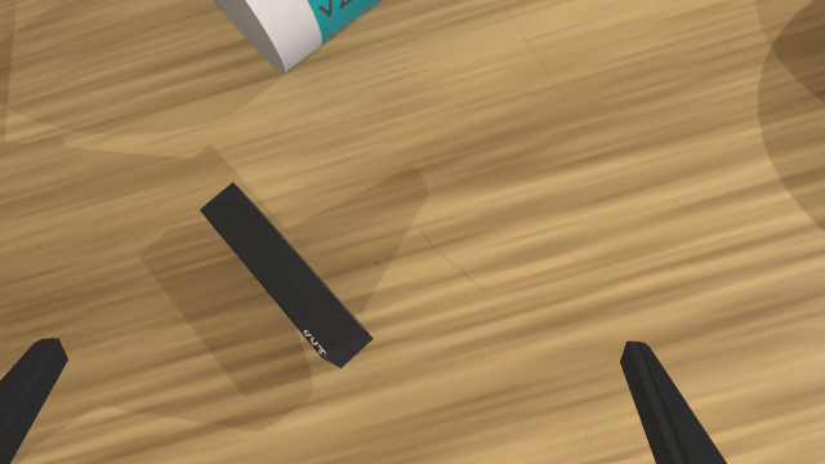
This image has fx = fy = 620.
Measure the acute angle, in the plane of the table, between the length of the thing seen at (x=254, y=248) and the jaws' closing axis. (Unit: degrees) approx. 48°
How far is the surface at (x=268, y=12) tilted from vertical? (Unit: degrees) approx. 20°
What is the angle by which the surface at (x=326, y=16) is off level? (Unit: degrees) approx. 85°
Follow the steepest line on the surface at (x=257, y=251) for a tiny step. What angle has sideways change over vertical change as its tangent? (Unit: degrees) approx. 90°
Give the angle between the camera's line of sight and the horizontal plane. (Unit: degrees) approx. 68°
